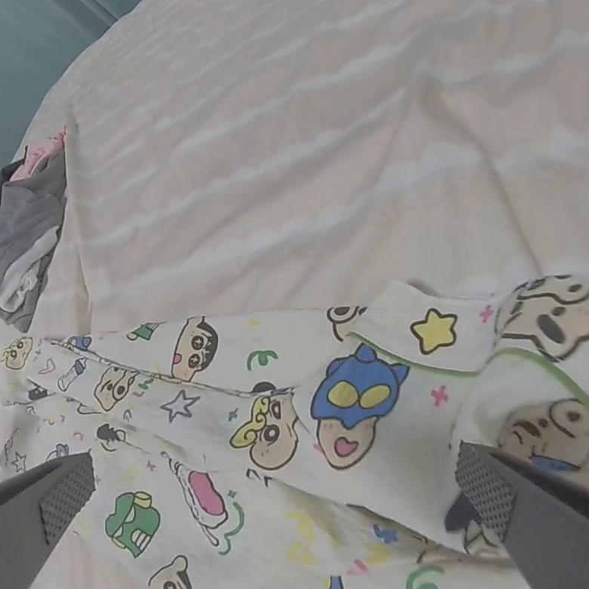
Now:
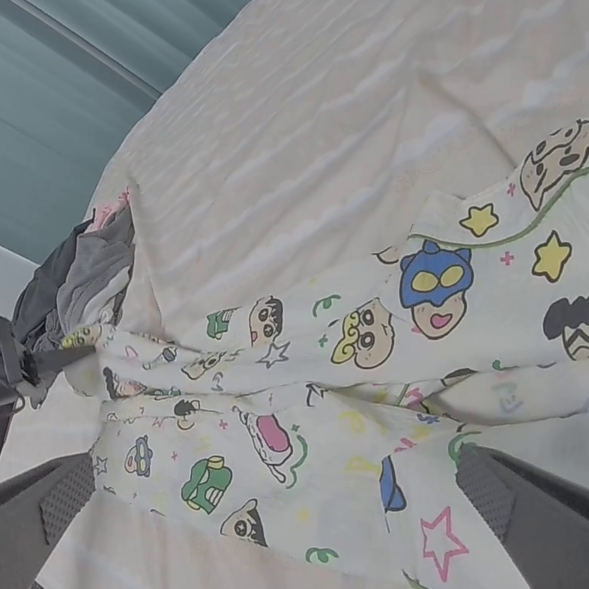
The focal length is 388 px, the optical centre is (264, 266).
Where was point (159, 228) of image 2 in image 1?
[94, 187]
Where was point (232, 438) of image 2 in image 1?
[161, 482]
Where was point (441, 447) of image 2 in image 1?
[398, 581]
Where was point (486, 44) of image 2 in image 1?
[513, 60]
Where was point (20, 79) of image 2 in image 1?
out of view
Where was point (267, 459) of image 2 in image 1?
[199, 518]
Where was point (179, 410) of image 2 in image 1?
[102, 433]
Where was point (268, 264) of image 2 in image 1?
[214, 272]
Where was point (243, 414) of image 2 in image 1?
[174, 462]
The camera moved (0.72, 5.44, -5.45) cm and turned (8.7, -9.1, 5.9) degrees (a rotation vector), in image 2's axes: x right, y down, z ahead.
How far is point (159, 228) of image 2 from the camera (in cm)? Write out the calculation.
Match in image 1: (94, 187)
Lens distortion: too large to triangulate
Depth by eye ≈ 63.4 cm
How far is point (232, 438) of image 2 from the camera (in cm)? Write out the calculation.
Match in image 1: (161, 482)
Lens distortion: too large to triangulate
Depth by eye ≈ 26.6 cm
